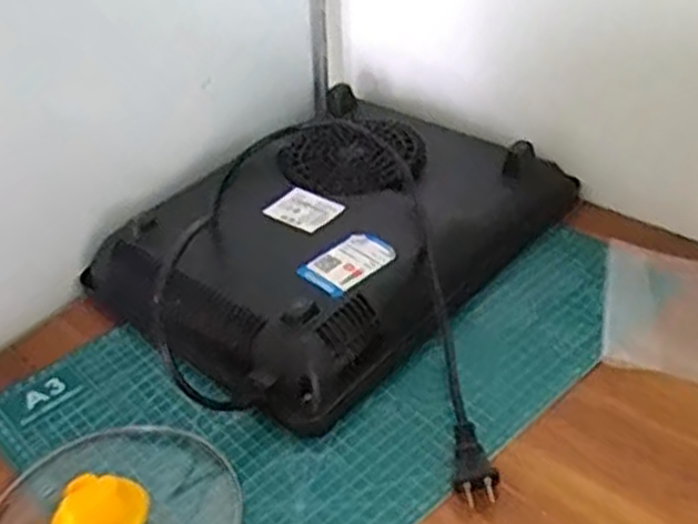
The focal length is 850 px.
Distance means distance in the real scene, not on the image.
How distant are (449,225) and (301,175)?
6.09 inches

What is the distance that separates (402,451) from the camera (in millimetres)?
554

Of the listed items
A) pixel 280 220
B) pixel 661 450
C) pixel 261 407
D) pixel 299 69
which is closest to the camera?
pixel 661 450

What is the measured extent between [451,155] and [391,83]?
102 mm

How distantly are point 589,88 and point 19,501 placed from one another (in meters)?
0.558

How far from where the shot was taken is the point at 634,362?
0.588m

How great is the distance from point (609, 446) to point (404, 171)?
29.3 centimetres

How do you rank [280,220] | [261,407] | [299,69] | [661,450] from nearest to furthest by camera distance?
[661,450], [261,407], [280,220], [299,69]

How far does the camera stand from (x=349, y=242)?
2.129 ft

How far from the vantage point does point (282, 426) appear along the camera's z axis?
1.909ft

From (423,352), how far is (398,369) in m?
0.022

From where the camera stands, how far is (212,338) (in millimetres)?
639

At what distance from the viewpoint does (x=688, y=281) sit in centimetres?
64.5

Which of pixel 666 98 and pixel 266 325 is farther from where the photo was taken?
pixel 666 98

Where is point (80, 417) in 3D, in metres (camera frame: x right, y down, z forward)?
(-0.194, 0.113, 0.624)

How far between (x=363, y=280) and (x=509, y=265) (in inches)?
5.40

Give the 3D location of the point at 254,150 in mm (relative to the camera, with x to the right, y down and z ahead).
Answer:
(-83, -98, 755)

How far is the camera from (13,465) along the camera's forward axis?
1.998ft

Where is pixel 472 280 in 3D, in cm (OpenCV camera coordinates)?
(9.5, 1.4, 65.3)

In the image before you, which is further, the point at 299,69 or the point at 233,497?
the point at 299,69

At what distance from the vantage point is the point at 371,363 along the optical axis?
599 mm

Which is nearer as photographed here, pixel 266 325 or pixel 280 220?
pixel 266 325

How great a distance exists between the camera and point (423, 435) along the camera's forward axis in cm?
56.0
